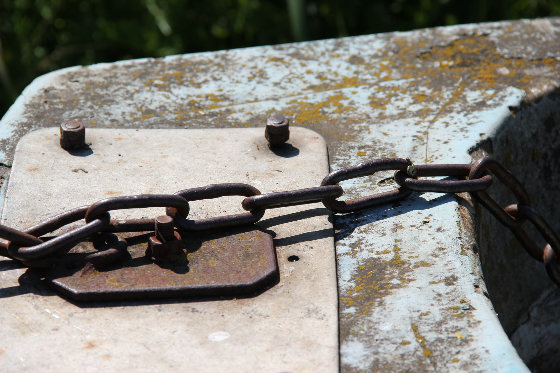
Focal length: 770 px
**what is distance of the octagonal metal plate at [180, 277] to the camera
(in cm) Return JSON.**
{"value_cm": 44.6}

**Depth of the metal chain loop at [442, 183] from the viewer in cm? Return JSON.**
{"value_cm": 49.0}

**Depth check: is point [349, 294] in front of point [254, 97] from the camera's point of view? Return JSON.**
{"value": true}

